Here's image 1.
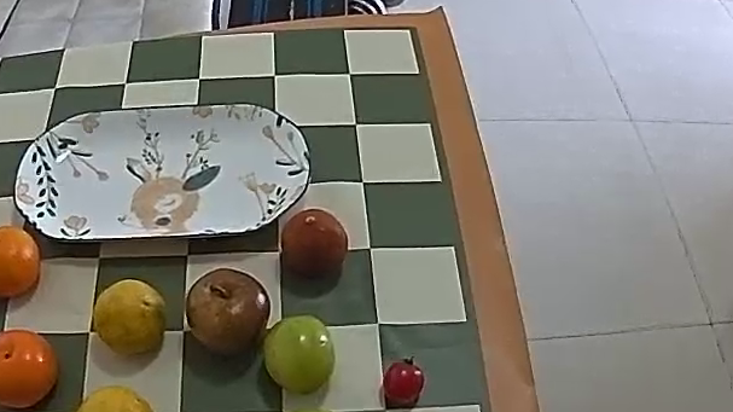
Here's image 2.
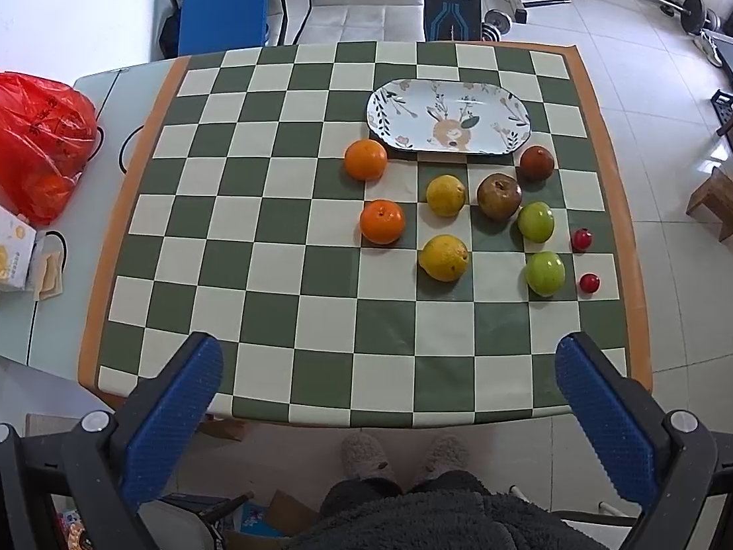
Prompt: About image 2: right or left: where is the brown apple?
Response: right

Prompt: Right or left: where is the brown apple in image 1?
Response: left

